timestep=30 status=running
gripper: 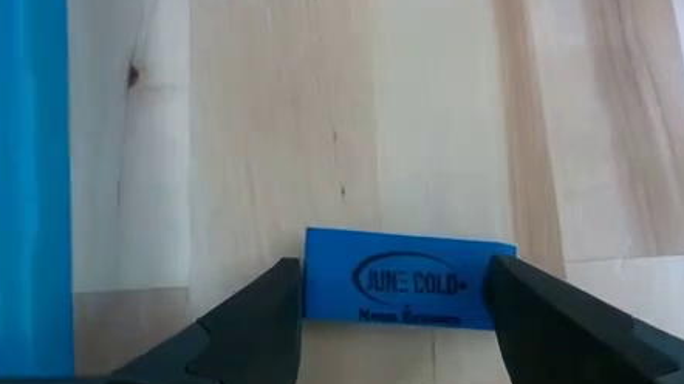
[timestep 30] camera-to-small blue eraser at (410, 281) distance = 10.7 cm
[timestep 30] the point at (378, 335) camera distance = 10.9 cm
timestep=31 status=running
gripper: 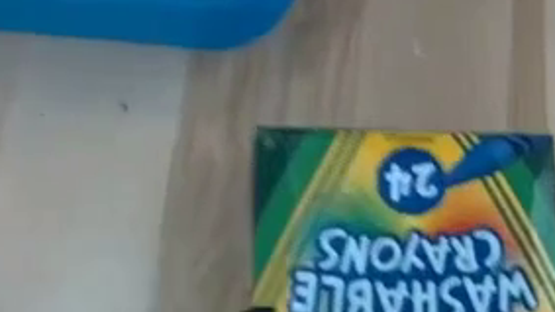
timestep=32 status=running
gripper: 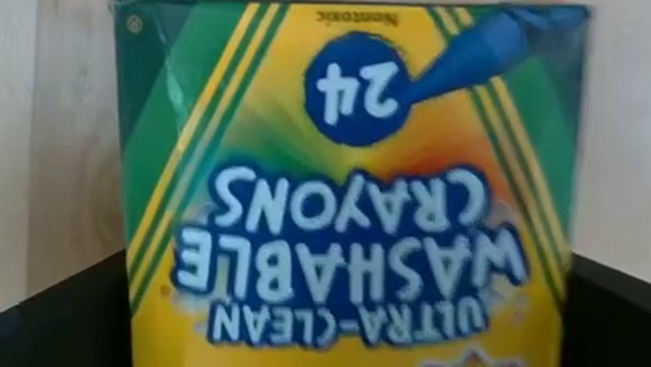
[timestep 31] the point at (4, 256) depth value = 17.0 cm
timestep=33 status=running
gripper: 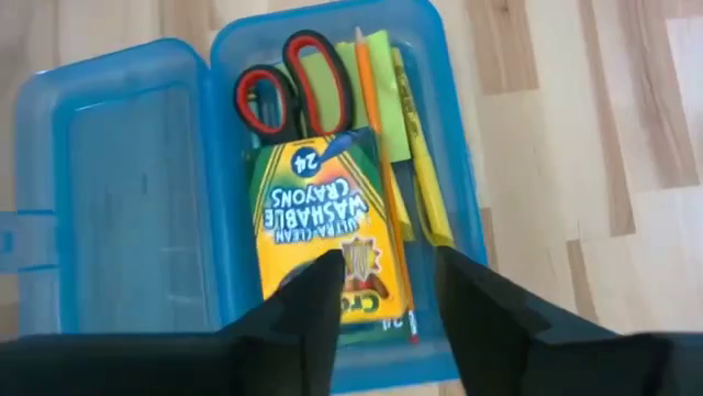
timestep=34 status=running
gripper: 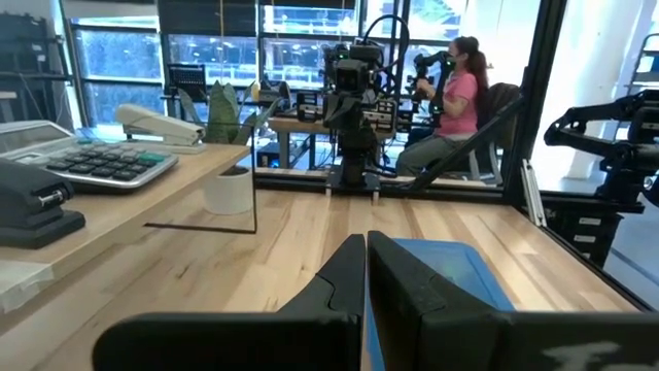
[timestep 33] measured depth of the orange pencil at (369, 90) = 20.8 cm
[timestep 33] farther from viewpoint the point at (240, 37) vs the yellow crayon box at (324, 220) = the point at (240, 37)
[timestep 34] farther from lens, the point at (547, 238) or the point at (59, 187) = the point at (547, 238)
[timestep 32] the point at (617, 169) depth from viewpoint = 11.7 cm
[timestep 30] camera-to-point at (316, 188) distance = 11.4 cm
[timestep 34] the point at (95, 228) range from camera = 22.7 cm
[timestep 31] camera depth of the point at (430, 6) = 18.7 cm
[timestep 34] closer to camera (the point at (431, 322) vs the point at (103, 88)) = the point at (431, 322)
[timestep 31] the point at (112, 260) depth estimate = 16.9 cm
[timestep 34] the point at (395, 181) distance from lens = 82.5 cm
